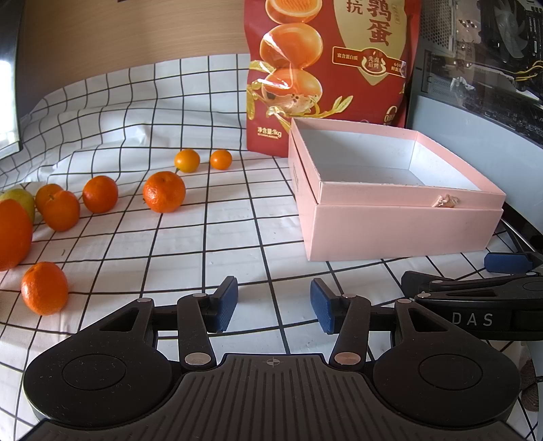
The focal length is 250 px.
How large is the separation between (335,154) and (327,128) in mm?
39

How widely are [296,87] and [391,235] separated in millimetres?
241

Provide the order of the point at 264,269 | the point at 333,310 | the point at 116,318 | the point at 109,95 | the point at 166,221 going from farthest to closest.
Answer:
1. the point at 109,95
2. the point at 166,221
3. the point at 264,269
4. the point at 333,310
5. the point at 116,318

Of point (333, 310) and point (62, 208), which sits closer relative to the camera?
point (333, 310)

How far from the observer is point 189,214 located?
247 millimetres

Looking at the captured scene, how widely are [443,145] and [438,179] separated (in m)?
0.075

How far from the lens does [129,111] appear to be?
330 millimetres

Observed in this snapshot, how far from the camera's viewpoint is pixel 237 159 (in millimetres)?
369

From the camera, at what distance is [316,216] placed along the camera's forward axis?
168 mm

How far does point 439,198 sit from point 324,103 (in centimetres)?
21.7

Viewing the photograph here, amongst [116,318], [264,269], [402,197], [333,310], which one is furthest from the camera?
[264,269]

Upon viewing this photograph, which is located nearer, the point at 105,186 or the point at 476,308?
the point at 476,308

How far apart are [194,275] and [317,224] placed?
98mm

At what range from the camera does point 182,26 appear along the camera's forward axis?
0.308 metres

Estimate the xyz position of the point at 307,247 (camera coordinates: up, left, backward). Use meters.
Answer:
(-0.018, -0.029, -0.198)

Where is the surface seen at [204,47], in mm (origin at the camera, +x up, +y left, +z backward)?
(294, 112, -339)

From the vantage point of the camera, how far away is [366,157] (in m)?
0.343

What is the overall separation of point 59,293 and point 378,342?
0.728 feet

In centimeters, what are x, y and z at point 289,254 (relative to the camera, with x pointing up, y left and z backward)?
(-2.5, -1.5, -20.3)

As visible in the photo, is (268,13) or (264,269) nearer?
(264,269)

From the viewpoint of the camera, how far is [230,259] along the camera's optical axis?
0.197 meters

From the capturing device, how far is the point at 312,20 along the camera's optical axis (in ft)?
0.840

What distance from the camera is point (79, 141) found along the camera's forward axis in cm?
32.5
